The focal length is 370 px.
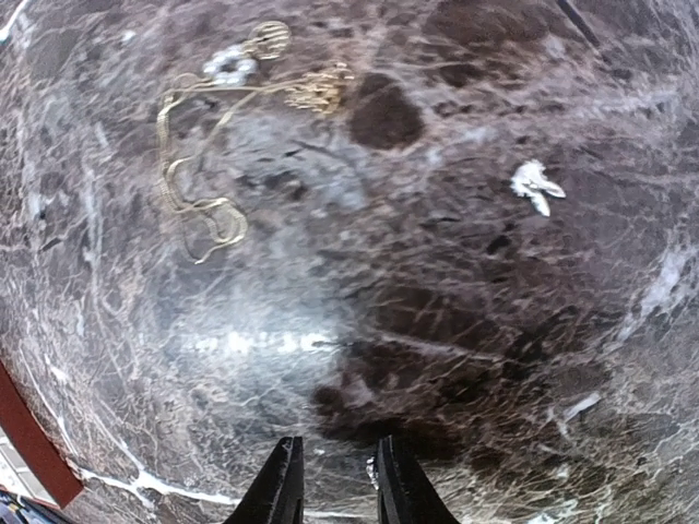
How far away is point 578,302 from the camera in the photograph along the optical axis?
0.073 metres

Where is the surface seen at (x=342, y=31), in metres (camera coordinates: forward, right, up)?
(0.070, 0.001, 0.050)

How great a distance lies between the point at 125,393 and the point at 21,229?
82 millimetres

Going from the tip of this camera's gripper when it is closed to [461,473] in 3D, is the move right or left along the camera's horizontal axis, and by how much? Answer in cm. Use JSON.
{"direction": "right", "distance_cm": 3.5}

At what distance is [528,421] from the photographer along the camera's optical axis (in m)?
0.084

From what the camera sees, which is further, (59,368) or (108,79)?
(59,368)

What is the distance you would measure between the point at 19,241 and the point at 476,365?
0.178 metres

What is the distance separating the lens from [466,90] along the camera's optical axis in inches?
2.67

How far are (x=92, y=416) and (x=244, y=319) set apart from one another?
0.370 ft

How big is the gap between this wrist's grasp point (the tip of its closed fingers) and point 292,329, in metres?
0.037

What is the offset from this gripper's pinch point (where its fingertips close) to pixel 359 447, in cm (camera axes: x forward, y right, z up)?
(0.6, 0.6, -0.1)

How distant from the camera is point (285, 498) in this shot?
7.2 cm

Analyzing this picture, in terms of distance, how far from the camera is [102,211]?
101mm

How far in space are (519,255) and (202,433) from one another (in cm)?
11.4

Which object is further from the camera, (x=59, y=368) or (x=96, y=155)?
(x=59, y=368)

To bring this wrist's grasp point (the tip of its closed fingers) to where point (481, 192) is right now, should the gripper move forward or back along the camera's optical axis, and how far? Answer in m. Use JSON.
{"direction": "back", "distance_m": 0.020}

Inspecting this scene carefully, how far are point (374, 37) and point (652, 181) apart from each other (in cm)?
6.9

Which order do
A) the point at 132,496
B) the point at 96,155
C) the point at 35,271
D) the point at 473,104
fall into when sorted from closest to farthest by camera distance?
1. the point at 473,104
2. the point at 96,155
3. the point at 35,271
4. the point at 132,496

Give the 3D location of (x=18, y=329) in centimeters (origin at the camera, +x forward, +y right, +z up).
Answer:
(14.0, -16.4, -3.4)

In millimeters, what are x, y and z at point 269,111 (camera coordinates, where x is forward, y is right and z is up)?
(80, -16, 34)

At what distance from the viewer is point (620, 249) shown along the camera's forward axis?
67 mm

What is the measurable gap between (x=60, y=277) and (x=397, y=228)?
12.5cm

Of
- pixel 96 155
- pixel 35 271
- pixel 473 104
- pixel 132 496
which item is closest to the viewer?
pixel 473 104

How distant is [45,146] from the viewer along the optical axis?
102 millimetres

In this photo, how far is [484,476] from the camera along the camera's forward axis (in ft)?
0.303

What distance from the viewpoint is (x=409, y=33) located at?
6.7 cm

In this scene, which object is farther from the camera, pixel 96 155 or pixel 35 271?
pixel 35 271
